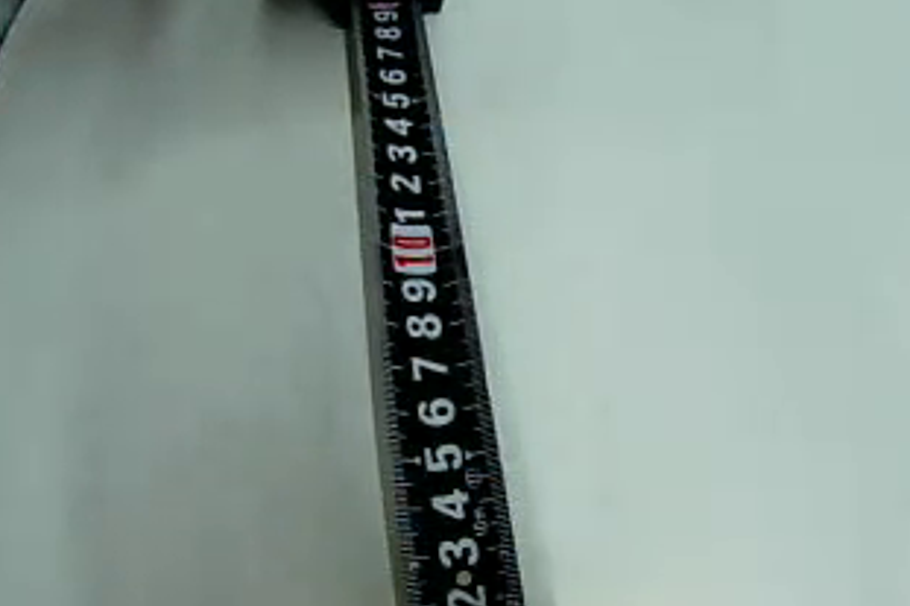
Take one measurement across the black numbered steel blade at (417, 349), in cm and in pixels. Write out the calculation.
True size ≈ 2.1 cm
Edges: (376, 356), (477, 340)
Size in pixels = √((477 − 376)² + (356 − 340)²) = 102 px
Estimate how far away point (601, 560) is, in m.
0.129
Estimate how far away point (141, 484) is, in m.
0.137
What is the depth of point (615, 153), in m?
0.159
